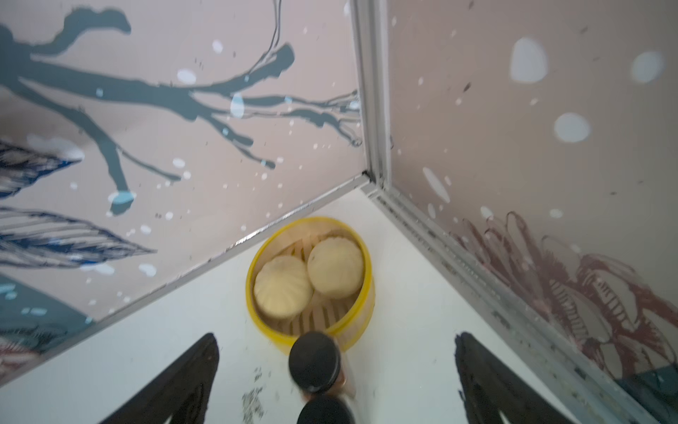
Comparing how far the spot at (385,38) and the spot at (562,404) are from the camera, the nearer is the spot at (562,404).
Looking through the camera, the spot at (393,174) is about 49.9 cm away.
The straight-line distance between the spot at (562,404) and the spot at (393,174) is 37.8 cm.
